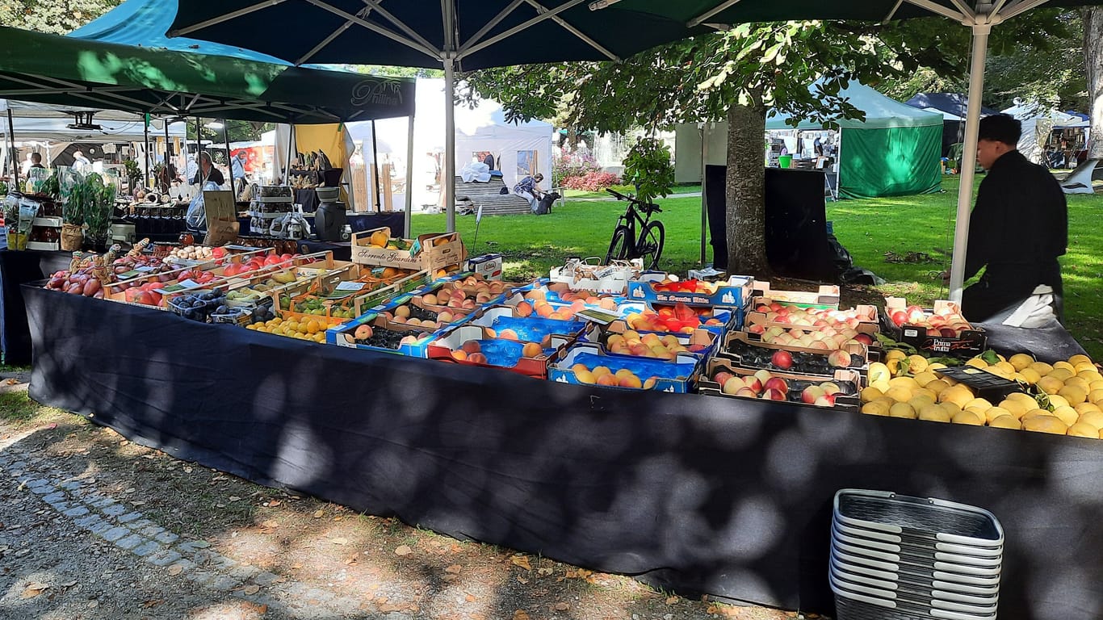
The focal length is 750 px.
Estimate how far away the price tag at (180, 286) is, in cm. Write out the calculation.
Edges: (163, 290), (201, 284)
True size: about 26.5 cm
Size in pixels = sqrt((201 - 163)^2 + (290 - 284)^2) = 38 px
Distance from the camera = focal length * true size / size in pixels = 750 * 26.5 / 38 = 523.0 cm
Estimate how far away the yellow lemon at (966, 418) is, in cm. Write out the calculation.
Edges: (952, 417), (984, 420)
True size: about 11.4 cm
Size in pixels = sqrt((984 - 952)^2 + (420 - 417)^2) = 32 px
Distance from the camera = focal length * true size / size in pixels = 750 * 11.4 / 32 = 267.2 cm
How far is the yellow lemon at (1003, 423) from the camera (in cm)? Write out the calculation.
Edges: (988, 422), (1021, 425)
True size: about 11.2 cm
Size in pixels = sqrt((1021 - 988)^2 + (425 - 422)^2) = 33 px
Distance from the camera = focal length * true size / size in pixels = 750 * 11.2 / 33 = 254.5 cm
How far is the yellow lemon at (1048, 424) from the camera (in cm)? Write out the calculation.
Edges: (1023, 421), (1068, 427)
True size: about 15.3 cm
Size in pixels = sqrt((1068 - 1023)^2 + (427 - 421)^2) = 45 px
Distance from the camera = focal length * true size / size in pixels = 750 * 15.3 / 45 = 255.0 cm
